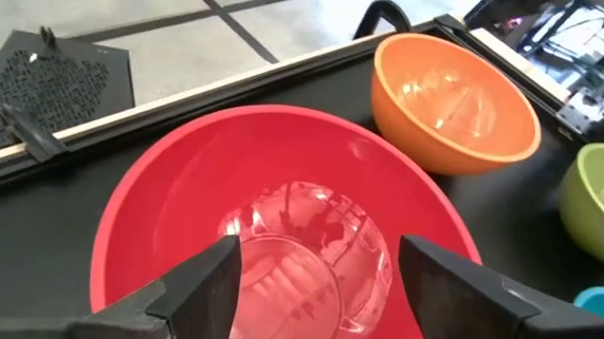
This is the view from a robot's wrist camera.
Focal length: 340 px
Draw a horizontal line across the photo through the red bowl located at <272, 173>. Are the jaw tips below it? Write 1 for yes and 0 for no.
1
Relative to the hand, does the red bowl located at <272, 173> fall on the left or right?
left
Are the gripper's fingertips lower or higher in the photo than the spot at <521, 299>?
higher
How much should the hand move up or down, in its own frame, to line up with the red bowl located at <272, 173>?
0.032 meters down
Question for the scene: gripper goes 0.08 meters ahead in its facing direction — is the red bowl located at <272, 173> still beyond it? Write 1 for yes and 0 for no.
1
